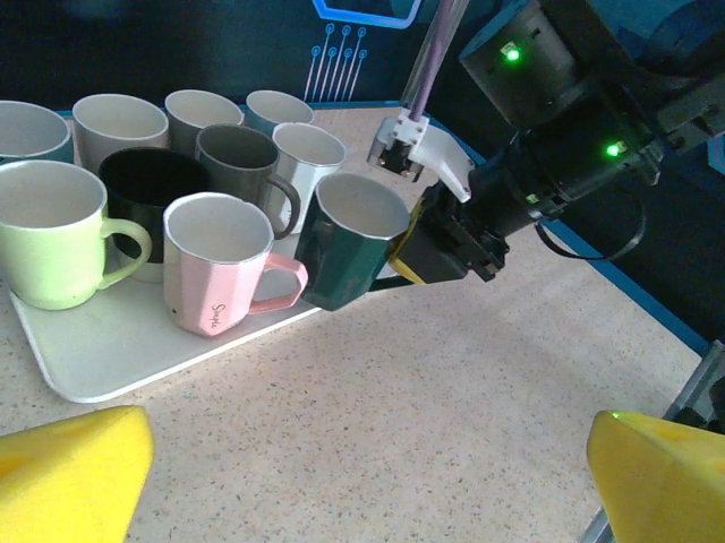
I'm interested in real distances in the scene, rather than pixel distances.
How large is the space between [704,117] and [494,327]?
1.143 feet

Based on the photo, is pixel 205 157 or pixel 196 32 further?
pixel 196 32

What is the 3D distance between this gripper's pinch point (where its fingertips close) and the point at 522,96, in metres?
0.232

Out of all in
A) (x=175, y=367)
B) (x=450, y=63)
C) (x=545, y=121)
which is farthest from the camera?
(x=450, y=63)

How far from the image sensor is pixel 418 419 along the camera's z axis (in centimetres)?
41.5

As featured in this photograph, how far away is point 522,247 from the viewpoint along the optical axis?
696 mm

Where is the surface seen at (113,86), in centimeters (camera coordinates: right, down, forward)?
(-34.5, -25.6, 60.5)

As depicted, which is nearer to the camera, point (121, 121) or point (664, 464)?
point (664, 464)

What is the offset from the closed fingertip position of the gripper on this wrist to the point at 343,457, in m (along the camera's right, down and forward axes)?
(-0.017, 0.121, 0.272)

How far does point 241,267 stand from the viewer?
12.89 inches

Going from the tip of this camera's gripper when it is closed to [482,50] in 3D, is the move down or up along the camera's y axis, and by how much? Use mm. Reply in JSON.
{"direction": "up", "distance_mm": 159}

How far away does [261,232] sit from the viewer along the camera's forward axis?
0.364 m

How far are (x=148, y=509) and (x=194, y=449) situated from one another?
0.157ft

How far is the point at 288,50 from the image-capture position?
732 millimetres

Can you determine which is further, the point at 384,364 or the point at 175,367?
the point at 384,364

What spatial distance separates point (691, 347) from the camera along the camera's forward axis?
0.676m

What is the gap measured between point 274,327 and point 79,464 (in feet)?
1.166

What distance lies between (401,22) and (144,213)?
0.696 meters

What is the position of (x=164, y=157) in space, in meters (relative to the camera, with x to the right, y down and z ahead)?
(-0.182, -0.104, 0.403)

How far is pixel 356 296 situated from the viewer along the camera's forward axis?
384 millimetres

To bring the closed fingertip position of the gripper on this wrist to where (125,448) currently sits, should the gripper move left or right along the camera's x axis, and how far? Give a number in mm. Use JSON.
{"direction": "left", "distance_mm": 47}

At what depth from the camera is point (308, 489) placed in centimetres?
33.8

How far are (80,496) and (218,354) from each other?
334 mm

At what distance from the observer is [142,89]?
0.632 metres

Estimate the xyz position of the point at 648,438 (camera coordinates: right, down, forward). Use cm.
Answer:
(4.9, 2.9, 7.5)

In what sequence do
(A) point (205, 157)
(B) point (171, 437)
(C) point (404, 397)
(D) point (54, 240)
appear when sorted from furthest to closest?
(C) point (404, 397) → (A) point (205, 157) → (B) point (171, 437) → (D) point (54, 240)

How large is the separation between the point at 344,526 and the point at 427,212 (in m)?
0.243
